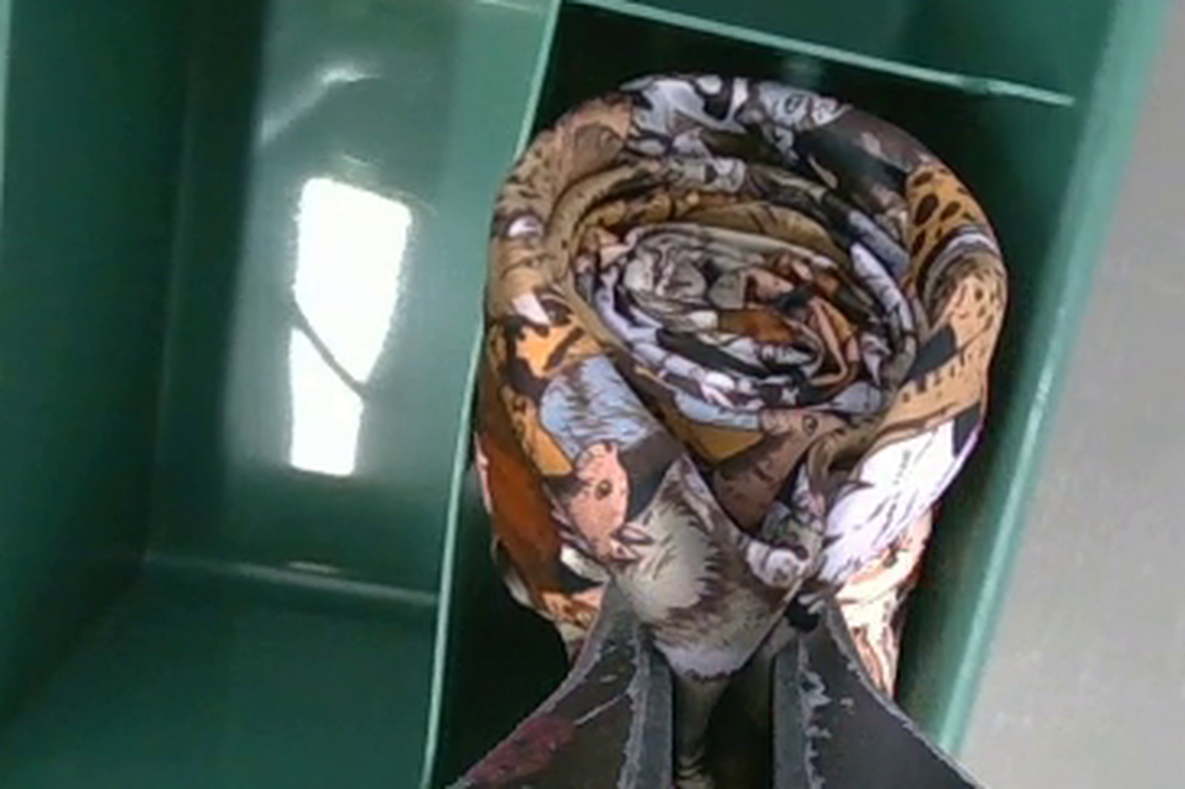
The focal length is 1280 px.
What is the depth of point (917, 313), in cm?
13.9
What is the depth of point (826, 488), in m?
0.127
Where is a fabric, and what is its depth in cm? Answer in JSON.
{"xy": [751, 290], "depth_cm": 14.0}
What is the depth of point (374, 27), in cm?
20.0
